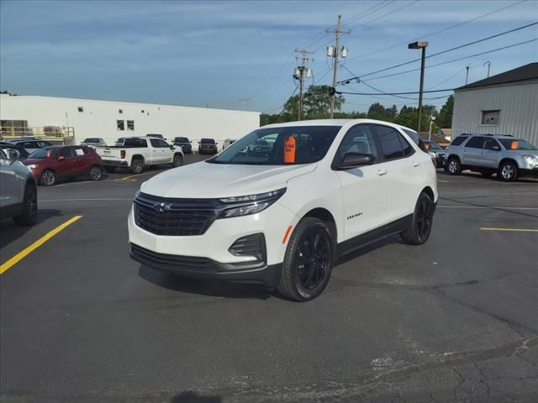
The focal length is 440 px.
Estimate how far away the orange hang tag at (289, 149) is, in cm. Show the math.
Edge pixels: (290, 135), (290, 164)
Actual span ≈ 30.6 cm
Span in pixels = 164 - 135 = 29 px
Depth = focal length * actual span / span in pixels = 440 * 30.6 / 29 = 464.3 cm
